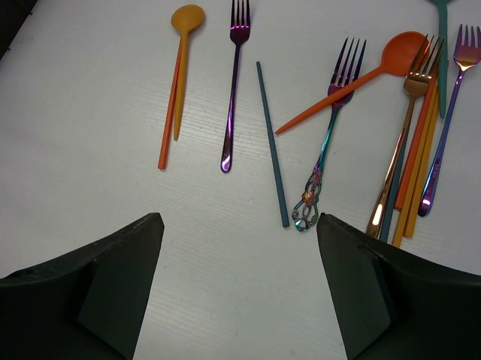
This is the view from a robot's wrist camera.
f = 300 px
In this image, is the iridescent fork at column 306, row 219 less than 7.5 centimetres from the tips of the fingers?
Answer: No.
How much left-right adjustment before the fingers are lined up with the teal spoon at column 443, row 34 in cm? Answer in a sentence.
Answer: The side-to-side move that centers the gripper on the teal spoon at column 443, row 34 is 20.9 centimetres to the right.
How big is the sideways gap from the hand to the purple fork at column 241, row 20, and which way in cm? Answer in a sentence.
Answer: The off-center distance of the purple fork at column 241, row 20 from the gripper centerline is 0.2 centimetres to the right.
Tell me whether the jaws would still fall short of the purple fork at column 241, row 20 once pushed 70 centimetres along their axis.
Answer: No.
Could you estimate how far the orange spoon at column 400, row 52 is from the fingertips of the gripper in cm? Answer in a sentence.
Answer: Right now, the orange spoon at column 400, row 52 is 27.1 centimetres from the gripper tips.
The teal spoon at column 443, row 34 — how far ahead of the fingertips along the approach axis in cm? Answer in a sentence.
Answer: The remaining forward travel before the fingers are even with the teal spoon at column 443, row 34 is 22.8 centimetres.
